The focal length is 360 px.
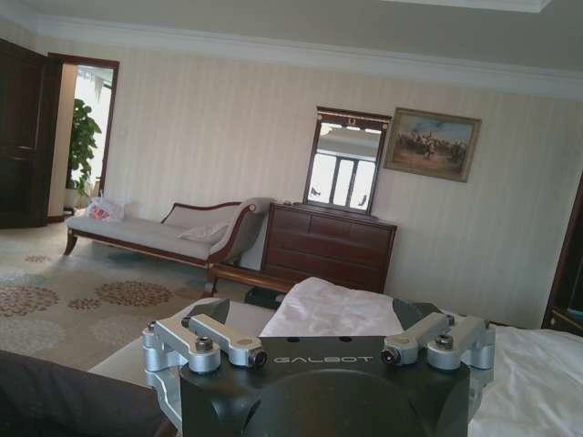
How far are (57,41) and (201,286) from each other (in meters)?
3.385

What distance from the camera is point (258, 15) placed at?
3.137 m

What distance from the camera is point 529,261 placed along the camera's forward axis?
11.234 ft

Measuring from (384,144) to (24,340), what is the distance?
3229mm

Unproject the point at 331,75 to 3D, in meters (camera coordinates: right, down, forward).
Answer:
(0.387, -1.507, 3.630)

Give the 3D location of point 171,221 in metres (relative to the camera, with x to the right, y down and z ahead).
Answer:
(-1.331, -0.019, 3.933)

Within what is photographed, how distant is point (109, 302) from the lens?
2631 millimetres

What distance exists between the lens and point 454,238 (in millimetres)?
3538

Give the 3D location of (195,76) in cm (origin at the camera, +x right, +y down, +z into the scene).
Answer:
(-105.9, -159.2, 387.7)

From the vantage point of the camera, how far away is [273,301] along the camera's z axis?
3.163 m

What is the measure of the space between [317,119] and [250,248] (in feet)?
4.909

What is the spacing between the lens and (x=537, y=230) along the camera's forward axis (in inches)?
133.46

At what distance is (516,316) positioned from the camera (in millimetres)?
3483

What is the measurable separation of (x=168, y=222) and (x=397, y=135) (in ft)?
8.471

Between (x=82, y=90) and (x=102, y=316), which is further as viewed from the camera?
(x=82, y=90)

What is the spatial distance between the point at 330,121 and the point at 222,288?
6.422ft

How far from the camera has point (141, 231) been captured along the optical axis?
337.9cm

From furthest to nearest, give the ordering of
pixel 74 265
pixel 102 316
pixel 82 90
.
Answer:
pixel 82 90 → pixel 74 265 → pixel 102 316

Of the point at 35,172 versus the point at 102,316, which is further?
the point at 35,172

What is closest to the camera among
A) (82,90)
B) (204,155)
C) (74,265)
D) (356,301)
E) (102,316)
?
(356,301)

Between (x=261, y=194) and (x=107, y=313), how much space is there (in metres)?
1.927

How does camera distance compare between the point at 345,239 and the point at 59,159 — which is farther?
the point at 59,159

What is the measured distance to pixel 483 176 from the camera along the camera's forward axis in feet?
11.302
